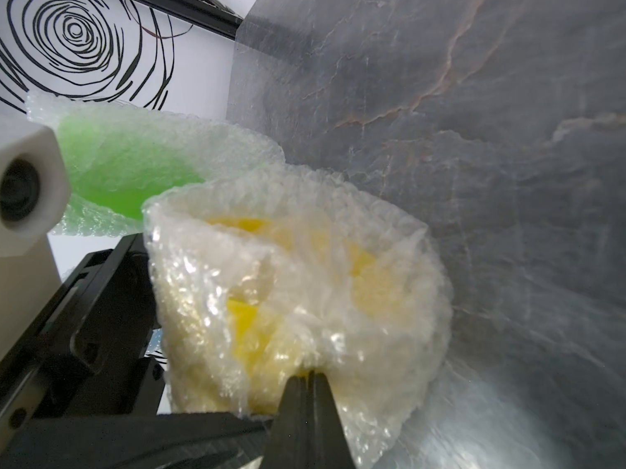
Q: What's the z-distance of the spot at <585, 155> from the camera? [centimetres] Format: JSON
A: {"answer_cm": 7.6}
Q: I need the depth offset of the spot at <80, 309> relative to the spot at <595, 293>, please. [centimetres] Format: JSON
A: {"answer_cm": 3.9}
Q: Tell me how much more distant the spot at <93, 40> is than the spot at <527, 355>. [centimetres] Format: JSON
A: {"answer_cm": 36.6}
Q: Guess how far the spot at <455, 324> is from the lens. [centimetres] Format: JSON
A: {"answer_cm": 10.4}
